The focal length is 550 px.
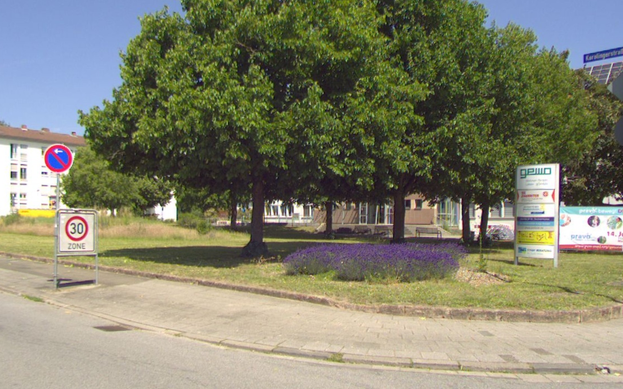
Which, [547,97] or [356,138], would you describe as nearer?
[356,138]

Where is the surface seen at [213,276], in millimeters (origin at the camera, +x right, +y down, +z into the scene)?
(-2149, 1711, 11801)

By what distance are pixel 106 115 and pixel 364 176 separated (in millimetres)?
7588

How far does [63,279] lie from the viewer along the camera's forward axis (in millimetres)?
12895

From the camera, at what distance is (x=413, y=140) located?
19.4m

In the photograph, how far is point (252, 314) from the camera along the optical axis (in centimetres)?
857

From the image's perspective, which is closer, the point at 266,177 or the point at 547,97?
the point at 266,177

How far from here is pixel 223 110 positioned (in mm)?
12489

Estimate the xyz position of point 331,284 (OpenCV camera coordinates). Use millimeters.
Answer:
(376, 1668, 10552)

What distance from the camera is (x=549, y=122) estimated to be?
26118 millimetres

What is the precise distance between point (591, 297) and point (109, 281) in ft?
32.5

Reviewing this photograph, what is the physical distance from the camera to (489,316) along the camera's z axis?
27.9ft

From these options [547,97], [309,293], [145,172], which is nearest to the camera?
[309,293]

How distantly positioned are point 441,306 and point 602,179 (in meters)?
24.6

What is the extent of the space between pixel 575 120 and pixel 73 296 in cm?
2289

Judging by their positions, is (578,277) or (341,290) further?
(578,277)

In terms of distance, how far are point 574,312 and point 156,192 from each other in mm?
53705

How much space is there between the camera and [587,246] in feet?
78.3

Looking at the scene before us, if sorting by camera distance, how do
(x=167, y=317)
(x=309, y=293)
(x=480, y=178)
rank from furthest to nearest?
1. (x=480, y=178)
2. (x=309, y=293)
3. (x=167, y=317)

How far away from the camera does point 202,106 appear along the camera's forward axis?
41.3ft

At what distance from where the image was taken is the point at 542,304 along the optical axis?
8803 millimetres

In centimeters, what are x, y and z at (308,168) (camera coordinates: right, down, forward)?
(-10, -65, 1440)

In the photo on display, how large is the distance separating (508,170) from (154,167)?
45.2ft
